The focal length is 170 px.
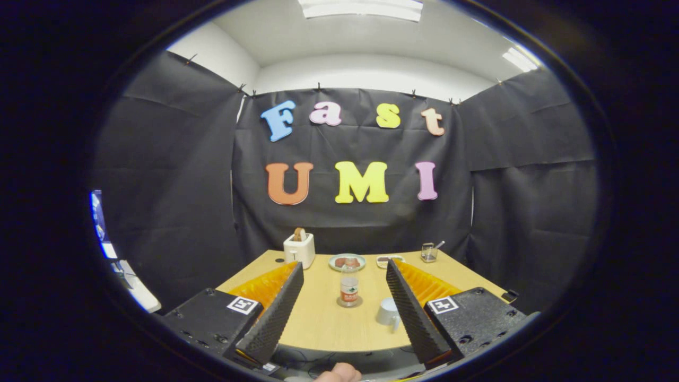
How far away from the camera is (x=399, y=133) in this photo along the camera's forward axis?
1.125 m

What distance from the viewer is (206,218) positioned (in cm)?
77.6

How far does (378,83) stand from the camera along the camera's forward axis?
1.154 metres

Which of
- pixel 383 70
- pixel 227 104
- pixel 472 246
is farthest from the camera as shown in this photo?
pixel 383 70

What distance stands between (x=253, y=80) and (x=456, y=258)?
2.530 metres

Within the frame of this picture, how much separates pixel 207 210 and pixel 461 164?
180.4cm

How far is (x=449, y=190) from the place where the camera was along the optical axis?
1.122 meters

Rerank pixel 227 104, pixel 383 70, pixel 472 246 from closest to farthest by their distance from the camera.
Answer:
pixel 227 104 < pixel 472 246 < pixel 383 70

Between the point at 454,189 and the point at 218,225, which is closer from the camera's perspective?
the point at 218,225

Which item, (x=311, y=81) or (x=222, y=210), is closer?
(x=222, y=210)

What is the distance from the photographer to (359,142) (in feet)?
3.640

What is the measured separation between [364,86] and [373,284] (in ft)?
5.086

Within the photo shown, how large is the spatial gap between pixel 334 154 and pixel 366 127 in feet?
1.067

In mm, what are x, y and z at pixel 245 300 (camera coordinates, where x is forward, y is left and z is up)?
(64, 51, -62)

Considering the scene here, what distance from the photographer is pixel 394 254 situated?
0.983m

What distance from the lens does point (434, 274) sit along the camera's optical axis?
0.668 m

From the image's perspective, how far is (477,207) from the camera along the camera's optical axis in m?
1.049

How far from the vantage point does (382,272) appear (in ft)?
2.456

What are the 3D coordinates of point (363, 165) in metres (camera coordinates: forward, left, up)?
(1.105, -0.124, 0.238)

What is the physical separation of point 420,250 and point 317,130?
119.6 cm

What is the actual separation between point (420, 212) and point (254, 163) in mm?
1188

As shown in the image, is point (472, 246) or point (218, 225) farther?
point (472, 246)

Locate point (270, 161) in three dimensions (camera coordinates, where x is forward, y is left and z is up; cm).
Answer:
(106.9, 49.4, 27.8)
